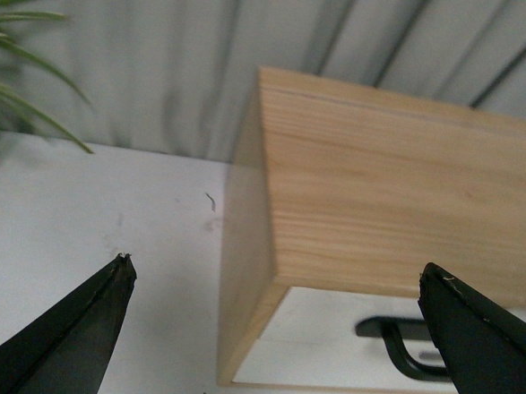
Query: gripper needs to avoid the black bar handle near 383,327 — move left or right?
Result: left
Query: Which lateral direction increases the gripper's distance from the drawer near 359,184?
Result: left
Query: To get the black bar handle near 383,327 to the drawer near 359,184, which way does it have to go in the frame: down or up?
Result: up
